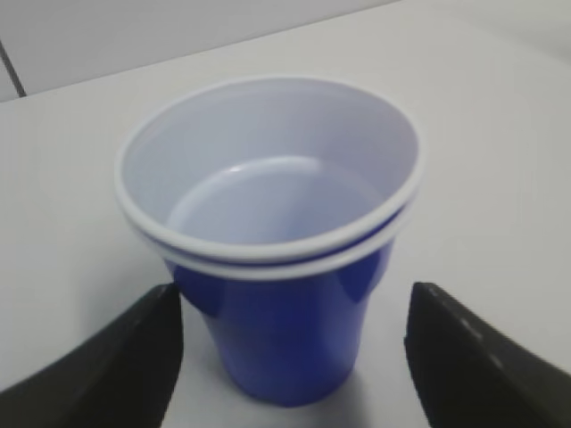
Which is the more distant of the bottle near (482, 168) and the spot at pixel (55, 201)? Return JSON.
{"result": null}
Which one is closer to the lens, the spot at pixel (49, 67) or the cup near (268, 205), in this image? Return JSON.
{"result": "cup near (268, 205)"}
